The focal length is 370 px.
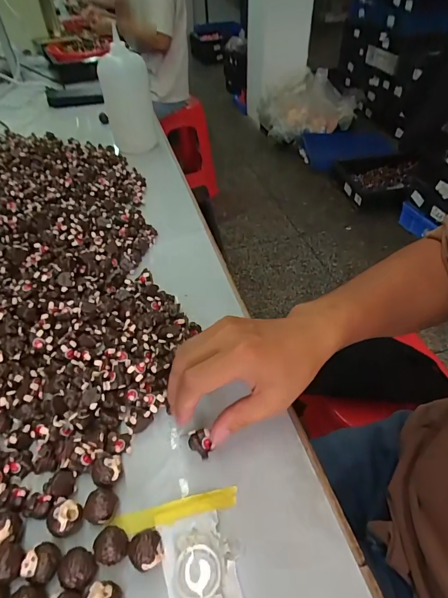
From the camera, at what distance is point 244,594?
26.0 centimetres

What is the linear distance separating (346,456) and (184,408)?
0.277 metres

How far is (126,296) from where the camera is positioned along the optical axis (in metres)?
0.433

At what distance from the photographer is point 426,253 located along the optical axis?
0.396m

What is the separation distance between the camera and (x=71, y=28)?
1878 millimetres

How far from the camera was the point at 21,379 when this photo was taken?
372 mm

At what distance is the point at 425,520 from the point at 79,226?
0.523 metres

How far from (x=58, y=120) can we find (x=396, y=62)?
2.048m

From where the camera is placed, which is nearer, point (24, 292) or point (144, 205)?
point (24, 292)

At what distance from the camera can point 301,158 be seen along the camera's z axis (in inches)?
83.33

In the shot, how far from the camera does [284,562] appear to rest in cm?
27.4

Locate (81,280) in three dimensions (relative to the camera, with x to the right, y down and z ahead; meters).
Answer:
(-0.182, -0.023, 0.471)

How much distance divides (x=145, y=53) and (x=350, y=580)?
2.018 m

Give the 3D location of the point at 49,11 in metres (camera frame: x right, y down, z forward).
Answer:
(-0.821, -1.352, 1.737)

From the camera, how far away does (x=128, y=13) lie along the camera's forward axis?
5.248ft

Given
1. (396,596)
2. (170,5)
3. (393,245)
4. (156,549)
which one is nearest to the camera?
(156,549)

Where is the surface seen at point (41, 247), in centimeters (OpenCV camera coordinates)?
(-24.2, -6.8, 48.8)

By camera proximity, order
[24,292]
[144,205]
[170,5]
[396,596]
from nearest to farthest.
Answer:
[396,596] → [24,292] → [144,205] → [170,5]

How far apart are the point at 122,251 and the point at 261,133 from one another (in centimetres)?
215.9

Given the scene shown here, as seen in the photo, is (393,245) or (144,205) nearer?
(144,205)

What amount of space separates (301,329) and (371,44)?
270.1 cm

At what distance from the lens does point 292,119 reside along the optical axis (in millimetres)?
2271

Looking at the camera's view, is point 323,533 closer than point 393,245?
Yes
